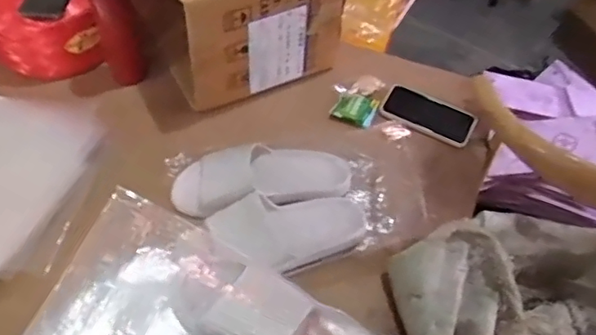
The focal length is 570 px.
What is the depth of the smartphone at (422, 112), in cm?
102.6
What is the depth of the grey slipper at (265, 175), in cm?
89.2
